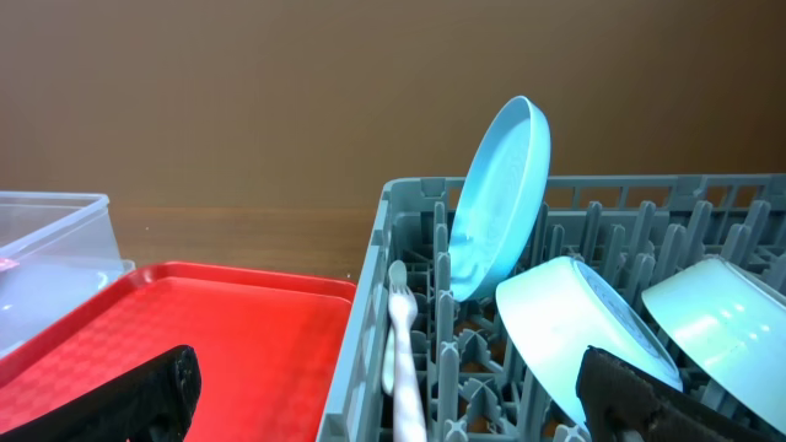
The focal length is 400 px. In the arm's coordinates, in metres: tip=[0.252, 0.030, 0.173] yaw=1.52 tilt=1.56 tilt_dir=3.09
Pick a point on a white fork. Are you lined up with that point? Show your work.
White fork: pixel (402, 306)
Spot straight below the gripper: below the image
Gap right in the image ≈ 0.004 m
Gap up in the image ≈ 0.201 m
Image right, in the arm's axes = (cos(yaw), sin(yaw)) = (cos(1.52), sin(1.52)) = (0.051, 0.999)
Image up, in the arm's axes = (-sin(yaw), cos(yaw)) = (-0.999, 0.051)
Move = gap right × image right + gap up × image up = 0.004 × (0.051, 0.999) + 0.201 × (-0.999, 0.051) = (-0.201, 0.014) m
Goal = tip + move = (0.252, 0.030) + (-0.201, 0.014) = (0.051, 0.044) m
Distance to move = √((-0.201)² + 0.014²) = 0.201 m
Lined up (within 0.02 m)? 0.201 ≥ 0.02, so no
